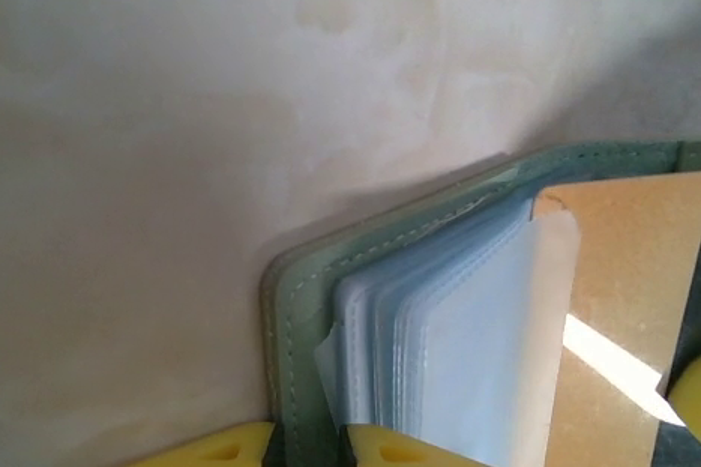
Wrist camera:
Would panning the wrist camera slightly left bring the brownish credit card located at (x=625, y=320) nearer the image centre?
No.
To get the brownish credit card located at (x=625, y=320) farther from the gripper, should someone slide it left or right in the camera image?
Right.
